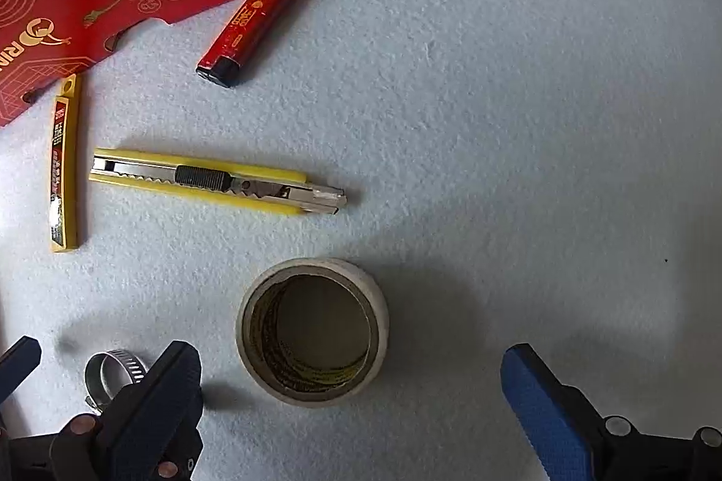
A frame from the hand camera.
**If I add a logo on one half, which half keeps it off the part of the yellow blade case at (x=62, y=172), right or left?**
right

**To push the yellow blade case at (x=62, y=172) off the nearer of the photo's left and right edges, which side of it do I poke, right or left?**
right

**Rotate the picture 90 degrees anticlockwise: which edge, top or bottom, is the yellow utility knife at (x=217, y=182) now closer to?**
bottom

